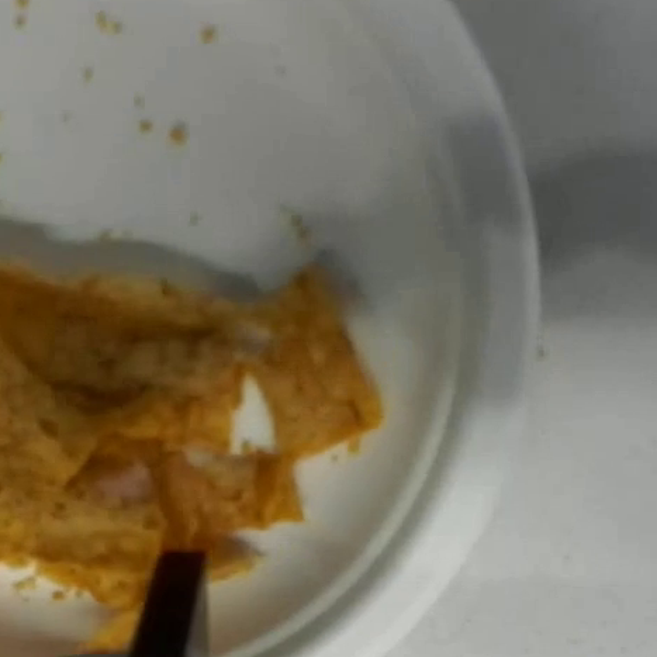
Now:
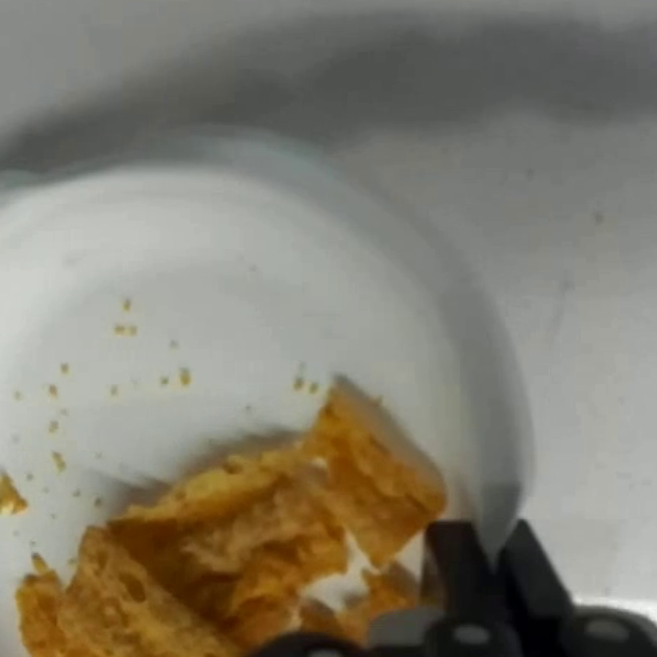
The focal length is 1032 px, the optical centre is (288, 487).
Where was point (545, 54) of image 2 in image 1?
[475, 179]
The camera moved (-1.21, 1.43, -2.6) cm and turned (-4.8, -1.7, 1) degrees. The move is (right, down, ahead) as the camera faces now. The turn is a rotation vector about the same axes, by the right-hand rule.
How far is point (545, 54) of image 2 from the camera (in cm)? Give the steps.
In image 1: (475, 179)
Lens distortion: small
With the camera's turn undone = (475, 179) rotated by (4.8, 1.7, -1) degrees = (506, 76)
Shift in x = 506 - 545 = -39 px
Pixels from centre = 506 - 288 = 218 px
Depth = (focal length × move right - pixels from centre × move ahead) / shift = (1032 × (-1.21) - 218 × (-2.6)) / (-39) = (-1248.72 - (-566.8)) / (-39) = -681.92 / (-39) = 17.5 cm
